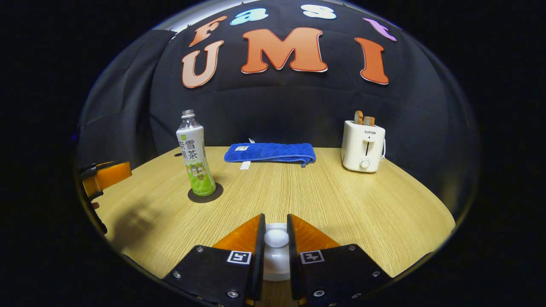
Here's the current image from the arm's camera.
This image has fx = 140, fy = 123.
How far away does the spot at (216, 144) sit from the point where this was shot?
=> 71.3 cm
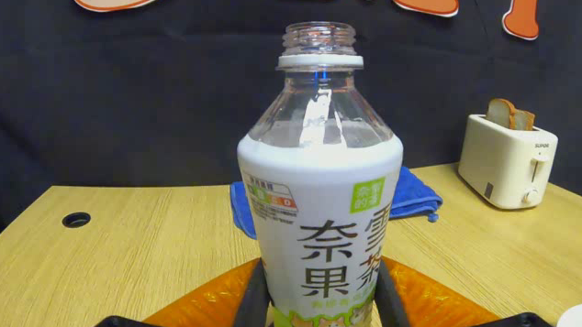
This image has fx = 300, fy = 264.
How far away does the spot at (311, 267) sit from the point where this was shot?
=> 9.6 cm
